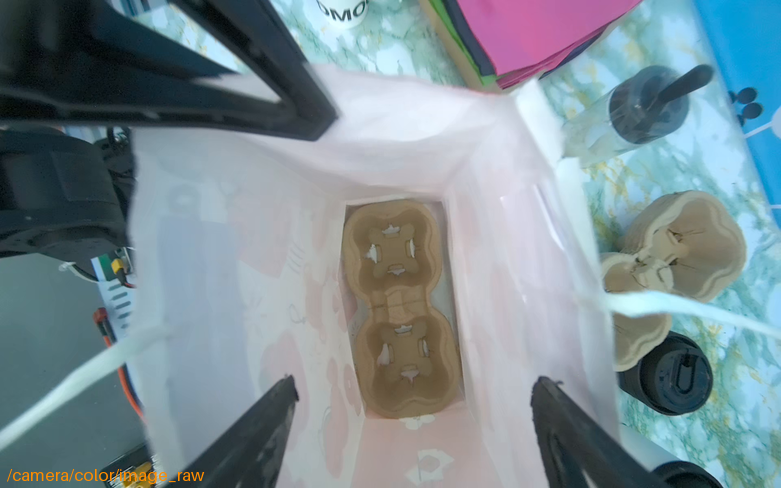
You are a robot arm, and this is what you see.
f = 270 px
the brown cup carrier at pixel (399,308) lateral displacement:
left 1 cm
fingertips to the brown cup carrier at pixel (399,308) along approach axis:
17 cm
